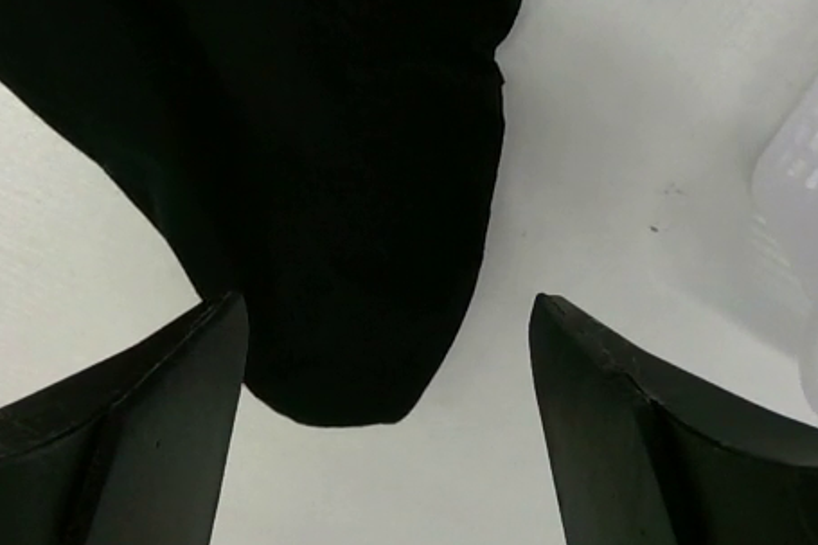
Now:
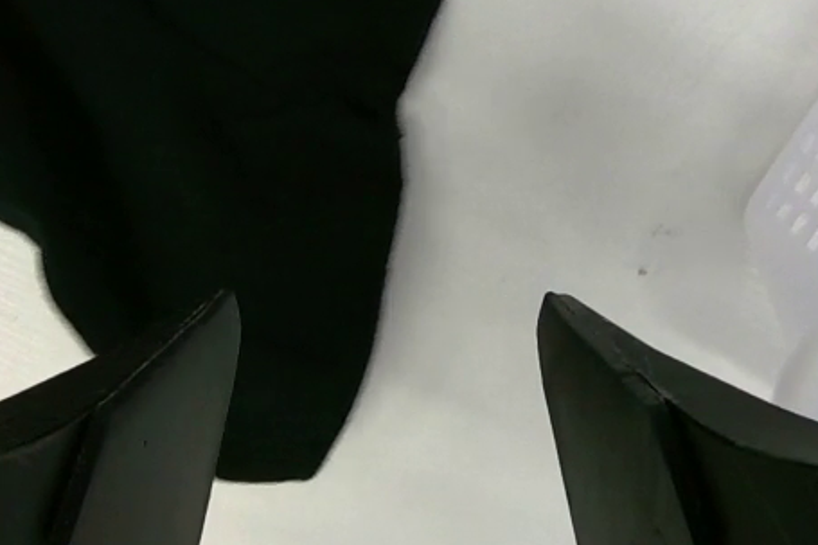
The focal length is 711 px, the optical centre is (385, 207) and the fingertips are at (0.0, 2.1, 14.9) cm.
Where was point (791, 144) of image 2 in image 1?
[801, 108]
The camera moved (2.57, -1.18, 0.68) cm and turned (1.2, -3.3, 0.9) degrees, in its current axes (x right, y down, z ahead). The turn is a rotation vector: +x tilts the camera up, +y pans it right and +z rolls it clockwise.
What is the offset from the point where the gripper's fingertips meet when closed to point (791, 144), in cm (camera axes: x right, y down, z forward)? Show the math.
Match in image 1: (801, 108)
Lens distortion: small
With the camera's turn undone = (801, 108) rotated by (-1.2, 3.3, -0.9) degrees = (855, 113)
Shift in x = 855 - 791 = 64 px
Pixels from centre = 855 - 385 = 470 px
Depth = (focal length × move right - pixels from centre × move ahead) / shift = (711 × 2.57 - 470 × 0.68) / 64 = (1827.27 - 319.6) / 64 = 1507.67 / 64 = 23.6 cm
Right of the camera ≈ 13.7 cm
Down from the camera ≈ -2.1 cm
Offset = (right, down, depth) - fingertips = (13.7, -2.1, 23.6) - (0.0, 2.1, 14.9) = (13.7, -4.2, 8.7) cm
Between the fingers? no
